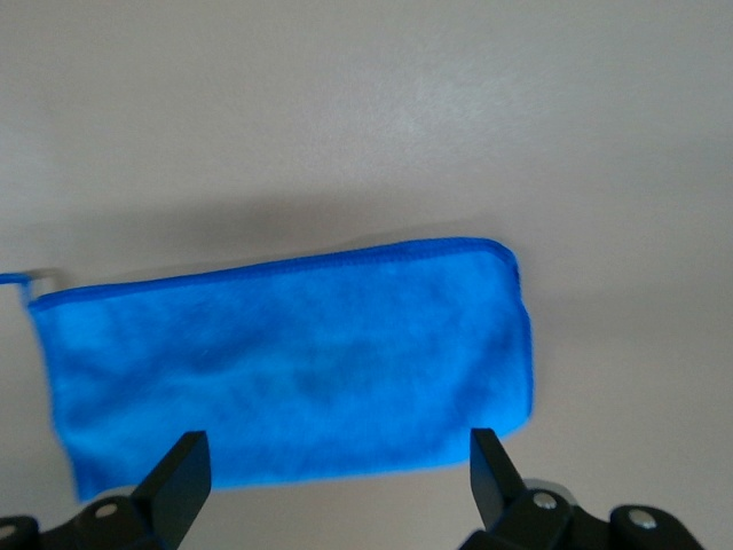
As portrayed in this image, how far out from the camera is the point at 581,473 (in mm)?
305

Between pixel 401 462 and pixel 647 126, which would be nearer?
pixel 647 126

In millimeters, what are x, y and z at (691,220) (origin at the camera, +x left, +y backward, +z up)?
(-195, -266, 34)

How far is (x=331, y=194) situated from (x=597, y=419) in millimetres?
230

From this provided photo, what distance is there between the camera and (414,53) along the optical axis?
0.791 feet

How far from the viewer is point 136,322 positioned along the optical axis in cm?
27.0

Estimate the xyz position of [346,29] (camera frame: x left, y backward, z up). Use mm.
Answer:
(12, -237, 133)

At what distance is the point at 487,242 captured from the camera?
0.261 metres

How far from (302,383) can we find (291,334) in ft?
0.111

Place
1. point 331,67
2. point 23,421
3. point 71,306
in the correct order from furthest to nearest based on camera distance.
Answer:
point 23,421
point 71,306
point 331,67

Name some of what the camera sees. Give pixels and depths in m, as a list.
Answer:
- towel (285, 377): 0.280 m

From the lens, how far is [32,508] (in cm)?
30.2

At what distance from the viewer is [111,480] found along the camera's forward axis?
0.291m

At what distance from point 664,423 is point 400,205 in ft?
0.765

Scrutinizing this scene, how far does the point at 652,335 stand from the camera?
0.282 metres

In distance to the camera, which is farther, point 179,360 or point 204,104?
point 179,360

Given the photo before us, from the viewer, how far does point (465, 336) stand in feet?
0.902

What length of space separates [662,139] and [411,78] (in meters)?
0.150
